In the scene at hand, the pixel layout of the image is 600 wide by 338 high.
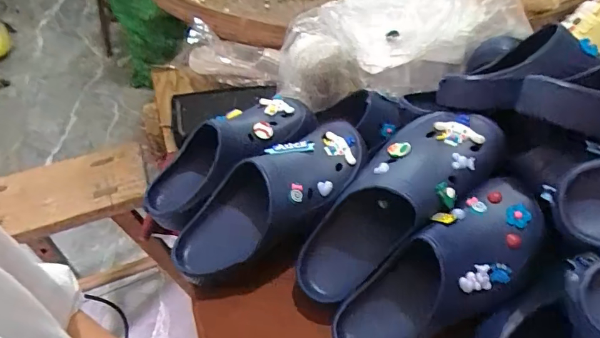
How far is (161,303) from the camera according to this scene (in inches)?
49.41

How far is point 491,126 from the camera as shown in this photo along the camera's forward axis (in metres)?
0.486

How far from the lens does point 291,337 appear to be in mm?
507

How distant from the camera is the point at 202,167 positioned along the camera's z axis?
63.0cm

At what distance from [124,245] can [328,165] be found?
1.108 meters

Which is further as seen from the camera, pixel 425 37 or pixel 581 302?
pixel 425 37

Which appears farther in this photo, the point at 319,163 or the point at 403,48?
the point at 403,48

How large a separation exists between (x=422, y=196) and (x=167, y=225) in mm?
357

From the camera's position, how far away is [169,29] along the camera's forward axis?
1820mm

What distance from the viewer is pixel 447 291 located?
417 mm

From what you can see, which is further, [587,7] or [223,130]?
[587,7]

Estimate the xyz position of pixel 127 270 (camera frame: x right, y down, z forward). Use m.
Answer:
(-0.461, 0.273, 1.174)

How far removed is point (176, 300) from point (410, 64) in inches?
38.17

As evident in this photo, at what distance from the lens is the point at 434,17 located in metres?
0.623

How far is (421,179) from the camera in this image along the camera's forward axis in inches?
18.14

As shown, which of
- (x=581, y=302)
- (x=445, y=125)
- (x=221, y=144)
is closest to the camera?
(x=581, y=302)

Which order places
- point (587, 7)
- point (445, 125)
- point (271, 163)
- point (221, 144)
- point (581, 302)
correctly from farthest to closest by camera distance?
1. point (587, 7)
2. point (221, 144)
3. point (271, 163)
4. point (445, 125)
5. point (581, 302)

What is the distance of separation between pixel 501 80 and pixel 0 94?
7.808 feet

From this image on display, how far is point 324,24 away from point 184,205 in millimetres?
362

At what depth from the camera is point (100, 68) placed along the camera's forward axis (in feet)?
7.314

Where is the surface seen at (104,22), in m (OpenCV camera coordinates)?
(-1.119, -0.843, 2.589)

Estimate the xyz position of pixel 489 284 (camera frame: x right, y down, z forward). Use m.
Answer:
(0.197, 0.120, 0.419)

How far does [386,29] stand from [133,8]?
5.049 feet
